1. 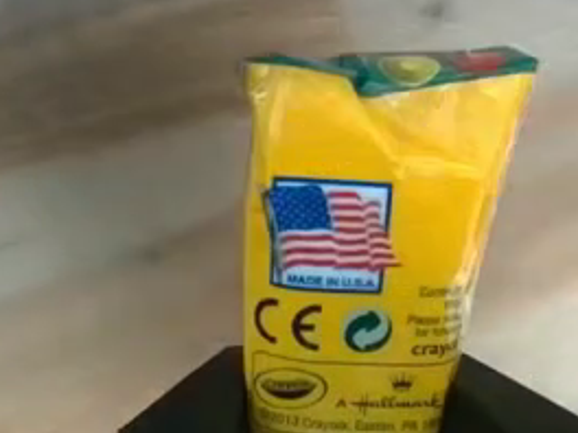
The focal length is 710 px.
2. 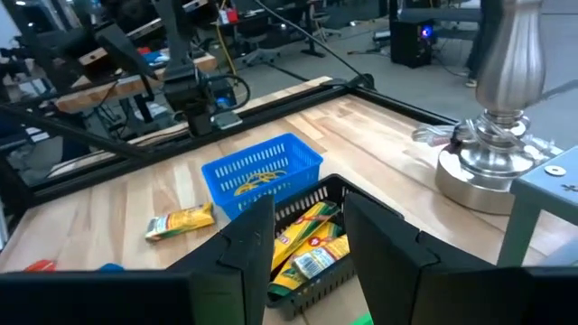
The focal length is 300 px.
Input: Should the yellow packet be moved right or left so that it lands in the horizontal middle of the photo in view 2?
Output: right
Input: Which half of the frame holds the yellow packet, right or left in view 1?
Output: right
